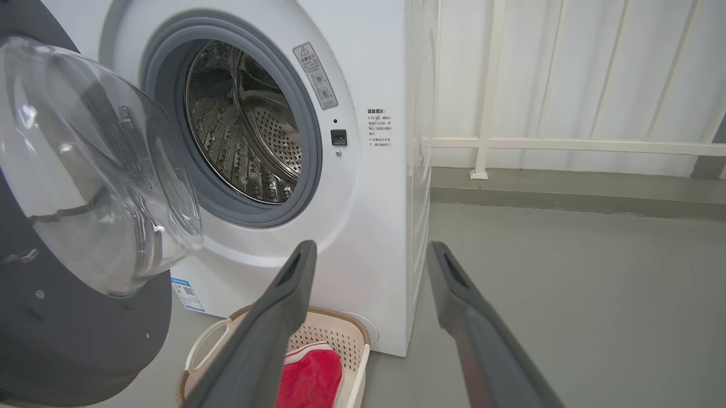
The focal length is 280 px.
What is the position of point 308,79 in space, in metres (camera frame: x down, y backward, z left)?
(-0.198, -0.364, 0.070)

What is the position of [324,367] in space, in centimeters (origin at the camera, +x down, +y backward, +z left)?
(25.5, -50.7, 6.7)

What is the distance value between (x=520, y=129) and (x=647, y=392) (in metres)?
1.013

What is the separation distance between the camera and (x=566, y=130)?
1118mm

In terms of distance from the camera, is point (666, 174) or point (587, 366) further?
point (666, 174)

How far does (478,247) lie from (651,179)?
2.792 ft

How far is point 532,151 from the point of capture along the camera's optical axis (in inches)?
48.08

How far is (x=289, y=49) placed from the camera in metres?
0.352

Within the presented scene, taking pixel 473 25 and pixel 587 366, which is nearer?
pixel 587 366

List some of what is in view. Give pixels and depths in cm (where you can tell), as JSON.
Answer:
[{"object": "door", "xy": [85, 317]}, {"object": "washing machine", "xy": [374, 227], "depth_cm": 42.7}]

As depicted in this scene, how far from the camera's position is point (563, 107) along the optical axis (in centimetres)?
108.5

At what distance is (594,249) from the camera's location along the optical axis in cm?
86.7

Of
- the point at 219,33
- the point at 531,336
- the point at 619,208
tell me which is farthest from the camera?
the point at 619,208

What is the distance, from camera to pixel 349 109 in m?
0.363

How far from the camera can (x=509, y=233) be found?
0.987 m

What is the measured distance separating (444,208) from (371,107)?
91.3 cm

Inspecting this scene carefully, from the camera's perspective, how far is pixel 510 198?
1120mm

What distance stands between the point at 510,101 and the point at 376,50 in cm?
107.0
